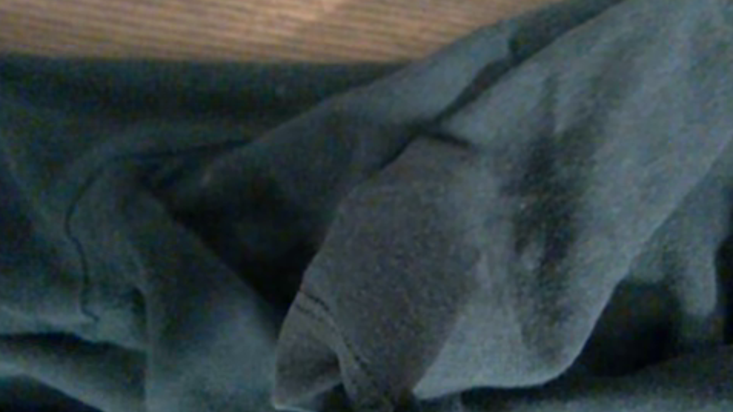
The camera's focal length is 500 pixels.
What's the depth to the point at (600, 63) (inches)? Leave out the unit.
5.1
What's the depth to the point at (6, 94) (inches)? Leave out the unit.
5.0
What's the depth to the point at (272, 320) (inches)? Leave out the unit.
5.0
